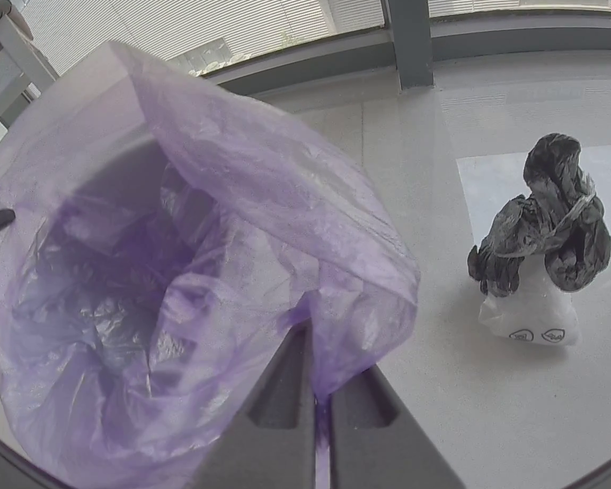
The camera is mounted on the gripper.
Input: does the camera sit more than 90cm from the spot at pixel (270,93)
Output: No.
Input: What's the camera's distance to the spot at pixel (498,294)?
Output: 21.6cm.
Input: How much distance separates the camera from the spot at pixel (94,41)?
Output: 54.8cm.
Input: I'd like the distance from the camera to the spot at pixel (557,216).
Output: 15.0cm.
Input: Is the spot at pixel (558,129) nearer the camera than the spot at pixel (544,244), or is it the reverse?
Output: The spot at pixel (544,244).
